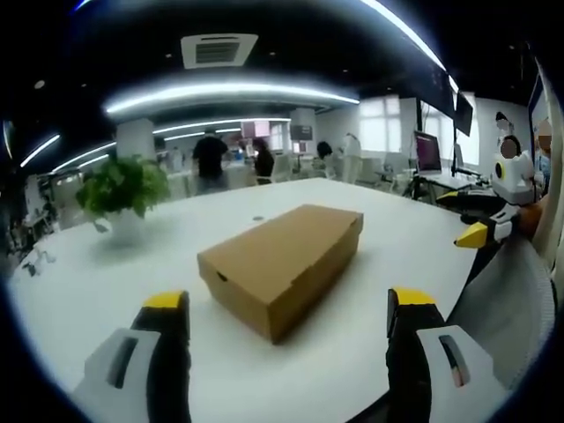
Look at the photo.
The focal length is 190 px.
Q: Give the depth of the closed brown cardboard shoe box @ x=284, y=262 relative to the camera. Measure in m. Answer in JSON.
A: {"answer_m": 0.24}
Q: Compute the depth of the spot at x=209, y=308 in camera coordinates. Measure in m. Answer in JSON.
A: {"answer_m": 0.26}
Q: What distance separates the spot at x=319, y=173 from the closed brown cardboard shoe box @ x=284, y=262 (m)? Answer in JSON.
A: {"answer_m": 3.31}
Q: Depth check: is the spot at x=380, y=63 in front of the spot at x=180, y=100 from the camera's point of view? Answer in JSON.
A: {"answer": true}
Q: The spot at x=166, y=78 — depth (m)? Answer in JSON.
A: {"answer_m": 2.08}
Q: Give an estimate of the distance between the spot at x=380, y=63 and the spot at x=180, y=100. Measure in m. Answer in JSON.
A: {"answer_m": 4.58}
